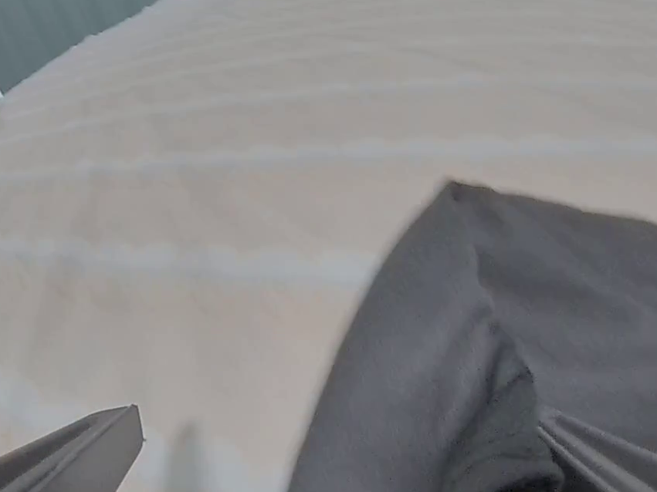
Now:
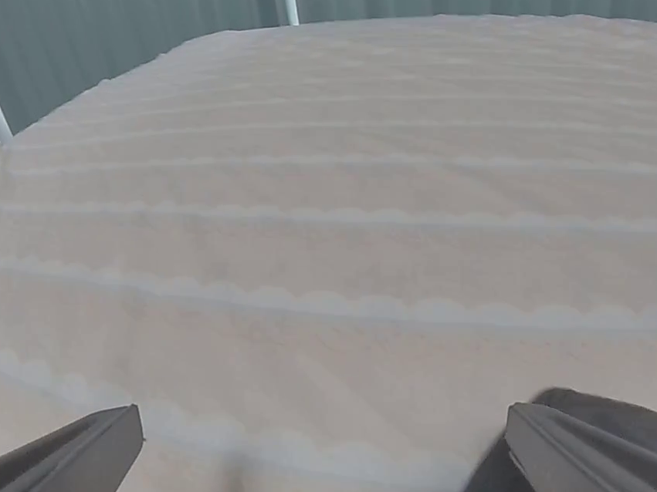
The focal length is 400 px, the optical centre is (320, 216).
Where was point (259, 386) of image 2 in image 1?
[193, 214]
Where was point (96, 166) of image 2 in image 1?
[78, 96]
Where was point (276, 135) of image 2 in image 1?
[241, 49]
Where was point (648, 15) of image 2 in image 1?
out of view
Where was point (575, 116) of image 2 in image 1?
[529, 11]
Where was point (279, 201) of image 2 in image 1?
[235, 91]
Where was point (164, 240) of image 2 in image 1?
[131, 133]
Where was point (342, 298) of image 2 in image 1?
[277, 147]
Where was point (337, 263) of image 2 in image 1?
[277, 124]
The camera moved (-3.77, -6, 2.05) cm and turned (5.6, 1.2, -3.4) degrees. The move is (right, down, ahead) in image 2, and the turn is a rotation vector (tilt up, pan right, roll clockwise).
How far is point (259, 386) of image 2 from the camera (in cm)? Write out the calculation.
Match in image 1: (193, 214)
Lens distortion: too large to triangulate
Depth by eye ≈ 16.3 cm
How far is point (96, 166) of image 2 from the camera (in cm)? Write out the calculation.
Match in image 1: (78, 96)
Lens distortion: too large to triangulate
Depth by eye ≈ 39.1 cm
